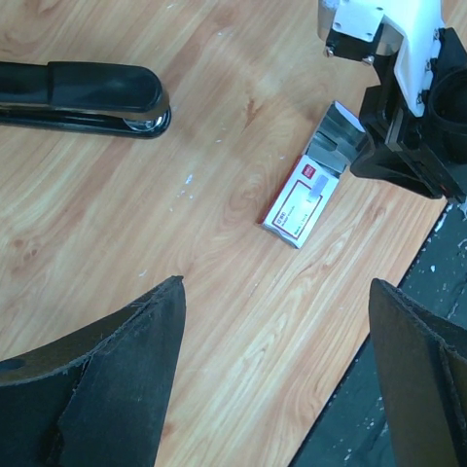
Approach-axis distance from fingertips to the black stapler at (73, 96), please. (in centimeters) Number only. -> 13.2
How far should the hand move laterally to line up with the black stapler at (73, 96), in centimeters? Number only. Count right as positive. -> -11.7
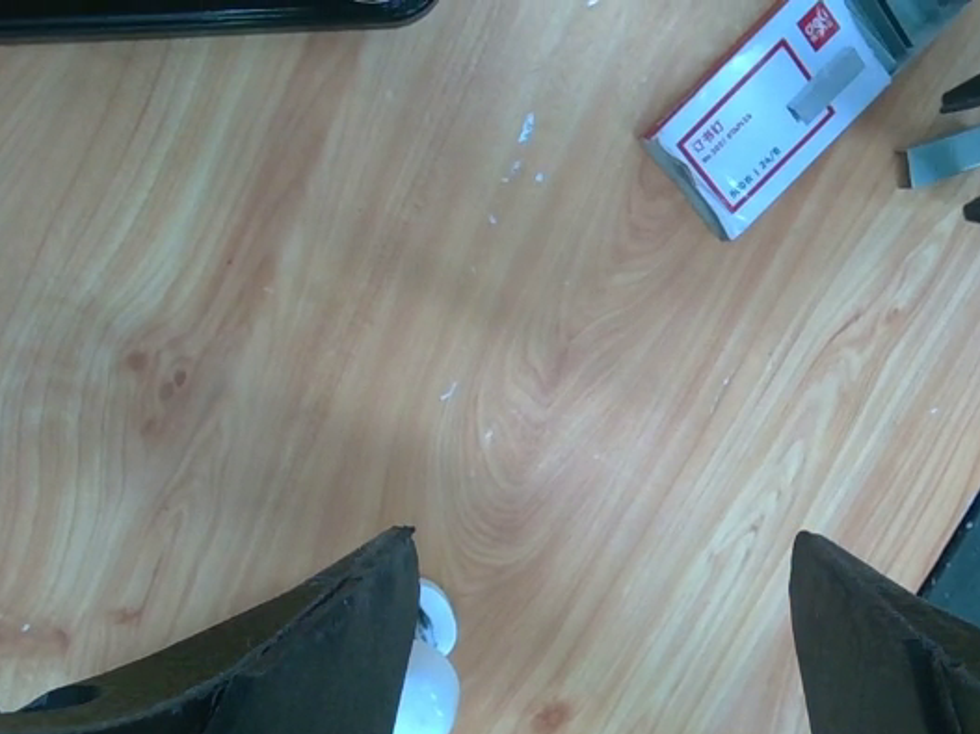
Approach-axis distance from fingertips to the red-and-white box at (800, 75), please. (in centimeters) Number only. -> 14.9
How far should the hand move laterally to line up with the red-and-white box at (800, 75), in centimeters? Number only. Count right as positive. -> +5.6
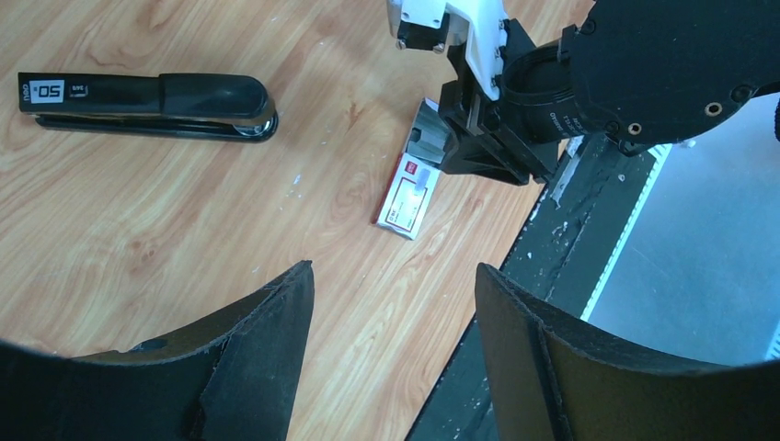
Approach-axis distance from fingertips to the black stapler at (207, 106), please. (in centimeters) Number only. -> 12.8
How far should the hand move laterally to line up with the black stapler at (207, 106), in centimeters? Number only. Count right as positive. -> -11.5
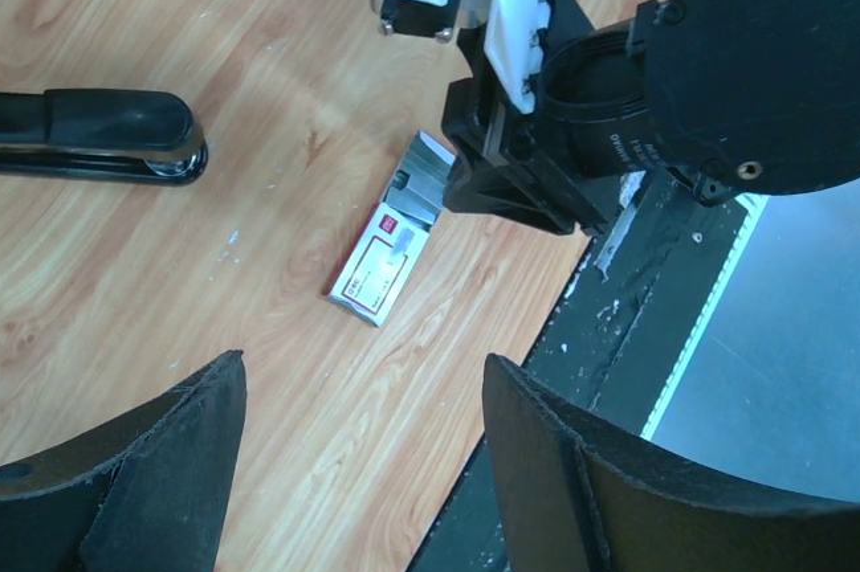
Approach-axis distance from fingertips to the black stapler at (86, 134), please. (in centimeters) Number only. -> 13.4
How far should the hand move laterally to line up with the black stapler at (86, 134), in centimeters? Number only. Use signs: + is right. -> -12.4
